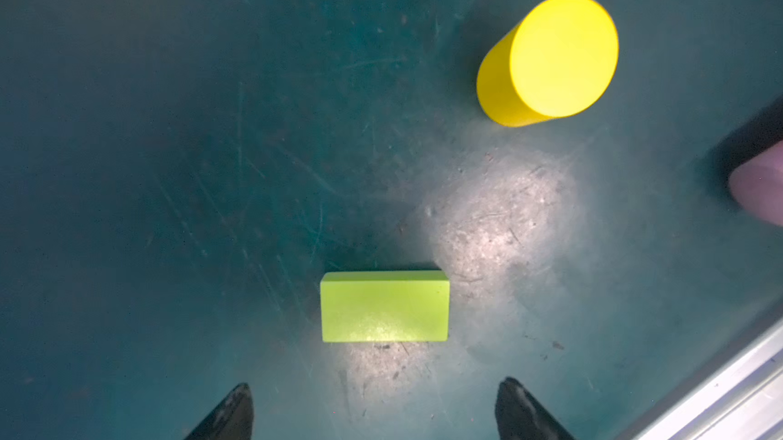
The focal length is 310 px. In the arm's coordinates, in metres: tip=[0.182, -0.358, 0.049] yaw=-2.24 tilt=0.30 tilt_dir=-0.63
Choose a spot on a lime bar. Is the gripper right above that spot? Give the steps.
Lime bar: pixel (377, 306)
Going straight down, the gripper lands at: (373, 336)
Error right in the image ≈ 0.002 m
Error up in the image ≈ 0.012 m
Image right, in the arm's axes = (cos(yaw), sin(yaw)) = (cos(-2.24), sin(-2.24)) = (-0.620, -0.784)
Image up, in the arm's axes = (-sin(yaw), cos(yaw)) = (0.784, -0.620)
Move = error right × image right + error up × image up = 0.002 × (-0.620, -0.784) + 0.012 × (0.784, -0.620) = (0.008, -0.009) m
Goal = tip + move = (0.182, -0.358) + (0.008, -0.009) = (0.190, -0.367) m
Distance to move = √(0.008² + (-0.009)²) = 0.012 m
Lined up (within 0.02 m)? 0.012 < 0.02, so yes
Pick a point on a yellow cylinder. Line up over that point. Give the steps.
Yellow cylinder: pixel (548, 68)
Going straight down, the gripper lands at: (373, 336)
Error right in the image ≈ 0.051 m
Error up in the image ≈ 0.089 m
Image right, in the arm's axes = (cos(yaw), sin(yaw)) = (cos(-2.24), sin(-2.24)) = (-0.620, -0.784)
Image up, in the arm's axes = (-sin(yaw), cos(yaw)) = (0.784, -0.620)
Move = error right × image right + error up × image up = 0.051 × (-0.620, -0.784) + 0.089 × (0.784, -0.620) = (0.038, -0.095) m
Goal = tip + move = (0.182, -0.358) + (0.038, -0.095) = (0.220, -0.453) m
Distance to move = √(0.038² + (-0.095)²) = 0.102 m
Lined up before moving (within 0.02 m)? 0.102 ≥ 0.02, so no
